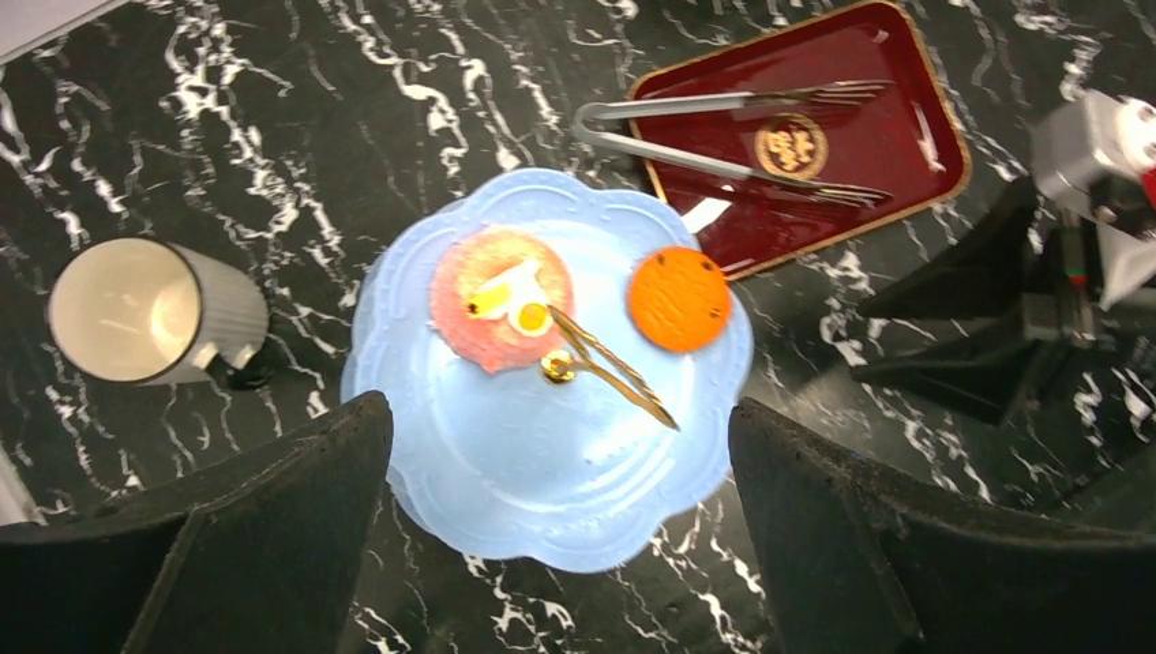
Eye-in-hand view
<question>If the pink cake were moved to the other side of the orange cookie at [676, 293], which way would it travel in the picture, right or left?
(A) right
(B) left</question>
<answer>A</answer>
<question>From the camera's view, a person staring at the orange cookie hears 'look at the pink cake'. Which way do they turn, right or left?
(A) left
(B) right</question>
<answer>A</answer>
